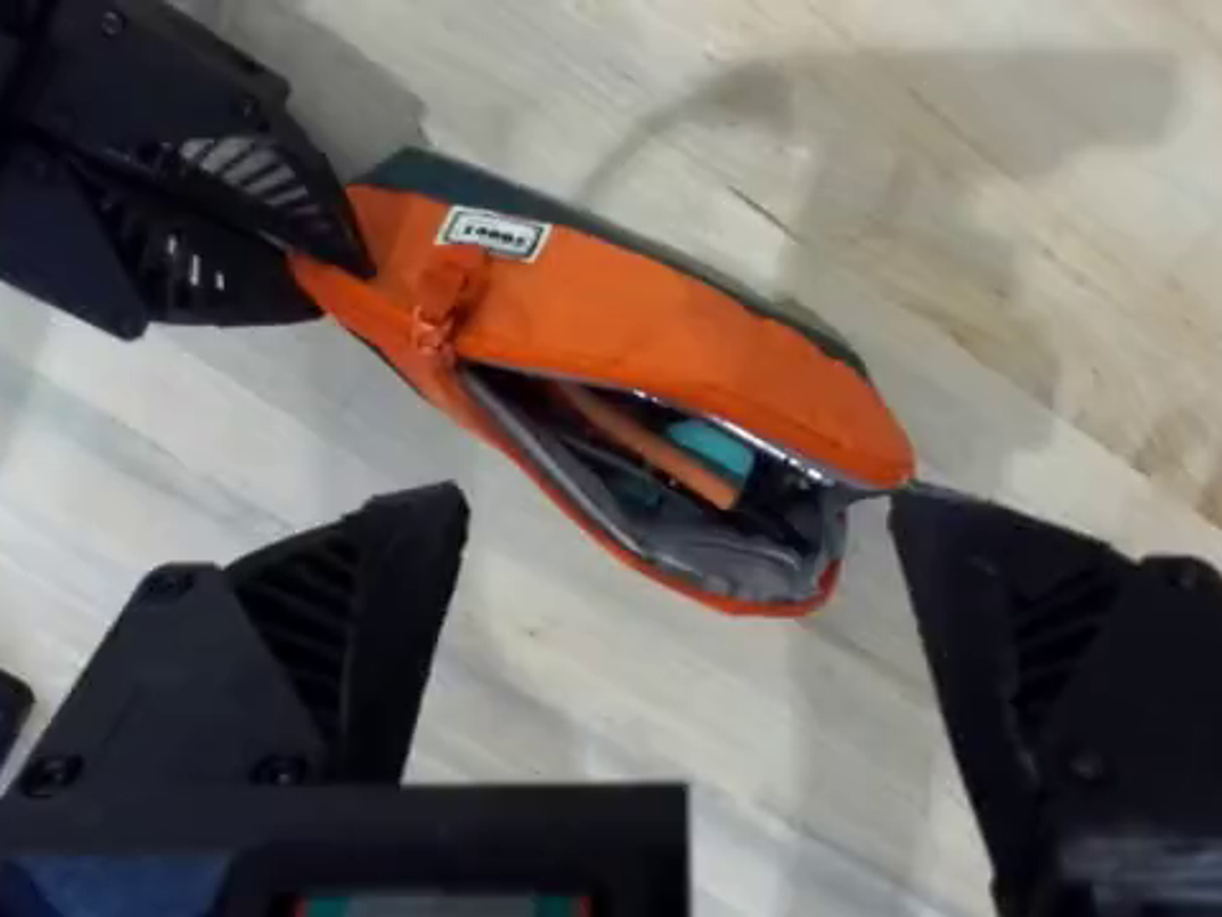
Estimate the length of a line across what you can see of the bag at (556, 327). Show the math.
Physical size ≈ 21.9 cm
Endpoints: (353, 187), (843, 525)
Size in the image = √((843 - 353)² + (525 - 187)²) = 595 px
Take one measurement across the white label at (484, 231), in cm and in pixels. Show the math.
Physical size ≈ 3.7 cm
Endpoints: (443, 222), (543, 244)
Size in the image = √((543 - 443)² + (244 - 222)²) = 102 px
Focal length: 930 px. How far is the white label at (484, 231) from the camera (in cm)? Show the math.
Depth = focal length · physical size / size in the image = 930 · 3.7 / 102 = 33.7 cm
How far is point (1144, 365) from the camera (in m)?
0.366
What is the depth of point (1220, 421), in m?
0.371
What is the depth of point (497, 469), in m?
0.398
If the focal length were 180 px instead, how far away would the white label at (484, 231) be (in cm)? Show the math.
Depth = focal length · physical size / size in the image = 180 · 3.7 / 102 = 6.5 cm
